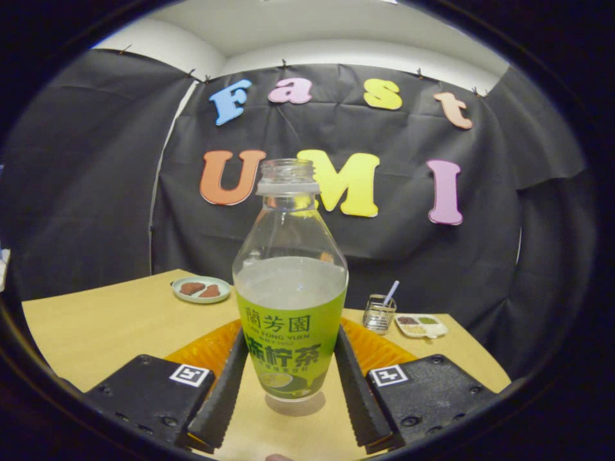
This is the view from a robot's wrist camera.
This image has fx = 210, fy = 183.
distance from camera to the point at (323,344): 4.1 in
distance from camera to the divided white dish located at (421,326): 18.3 in
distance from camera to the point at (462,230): 25.9 in
